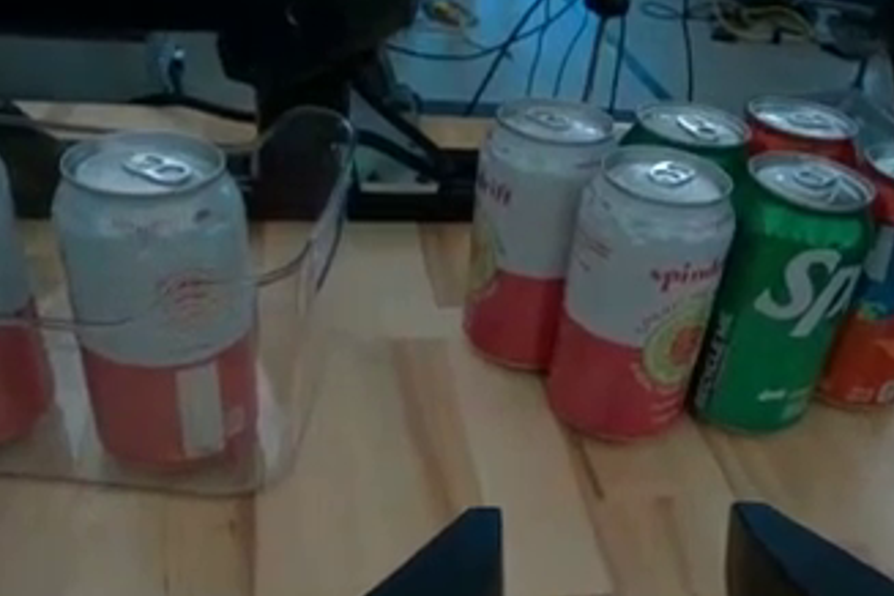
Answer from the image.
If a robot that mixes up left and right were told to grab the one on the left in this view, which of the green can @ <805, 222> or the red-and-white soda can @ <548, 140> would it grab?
The green can
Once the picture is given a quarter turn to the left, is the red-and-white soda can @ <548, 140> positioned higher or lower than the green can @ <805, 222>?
Lower
